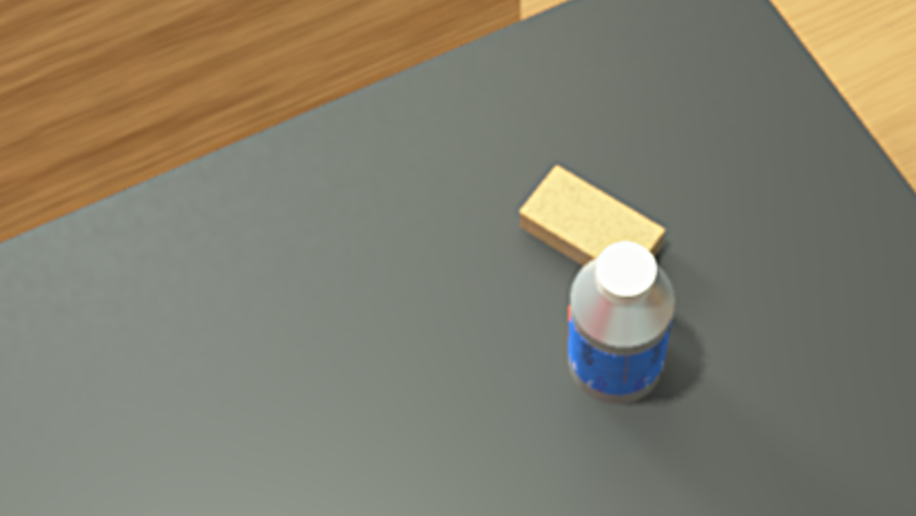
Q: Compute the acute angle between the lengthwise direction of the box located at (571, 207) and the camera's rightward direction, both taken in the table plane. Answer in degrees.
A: 36 deg
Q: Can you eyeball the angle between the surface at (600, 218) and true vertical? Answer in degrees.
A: 90 deg
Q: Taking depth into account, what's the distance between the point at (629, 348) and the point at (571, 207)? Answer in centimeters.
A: 13.7 cm
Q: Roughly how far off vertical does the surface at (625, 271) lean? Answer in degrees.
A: 90 deg
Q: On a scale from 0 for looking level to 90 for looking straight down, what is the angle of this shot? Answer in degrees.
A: 63 deg
